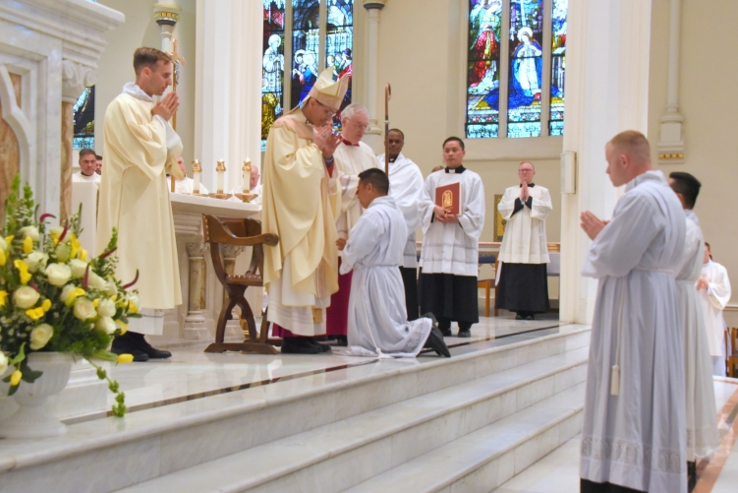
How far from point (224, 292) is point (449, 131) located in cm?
827

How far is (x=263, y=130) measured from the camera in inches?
600

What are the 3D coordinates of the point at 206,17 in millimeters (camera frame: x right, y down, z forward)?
(-1604, -2264, 8321)

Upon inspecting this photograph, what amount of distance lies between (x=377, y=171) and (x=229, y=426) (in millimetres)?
2765

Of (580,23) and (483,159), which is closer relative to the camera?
(580,23)

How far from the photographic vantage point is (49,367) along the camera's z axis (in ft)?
8.71

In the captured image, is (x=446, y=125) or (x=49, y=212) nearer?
(x=49, y=212)

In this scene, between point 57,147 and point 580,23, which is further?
point 580,23

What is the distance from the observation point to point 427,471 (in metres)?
4.01

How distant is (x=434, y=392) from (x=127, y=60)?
35.9 ft

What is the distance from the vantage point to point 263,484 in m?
3.09

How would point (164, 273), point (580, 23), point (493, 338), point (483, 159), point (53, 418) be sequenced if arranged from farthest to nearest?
point (483, 159) → point (580, 23) → point (493, 338) → point (164, 273) → point (53, 418)

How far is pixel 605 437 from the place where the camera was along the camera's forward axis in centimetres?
370

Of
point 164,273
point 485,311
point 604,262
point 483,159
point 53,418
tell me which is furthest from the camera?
point 483,159

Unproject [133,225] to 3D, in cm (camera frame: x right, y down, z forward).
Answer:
(-134, -12, 478)

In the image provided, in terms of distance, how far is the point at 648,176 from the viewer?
377cm

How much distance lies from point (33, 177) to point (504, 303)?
7.78 m

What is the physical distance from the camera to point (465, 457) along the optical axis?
171 inches

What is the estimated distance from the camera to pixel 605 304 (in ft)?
12.5

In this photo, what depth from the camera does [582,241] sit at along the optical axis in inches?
364

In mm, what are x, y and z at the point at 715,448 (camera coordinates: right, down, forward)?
(1916, 1113, 4672)

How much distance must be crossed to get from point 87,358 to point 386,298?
3.01m

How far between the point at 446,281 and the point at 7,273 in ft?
18.0
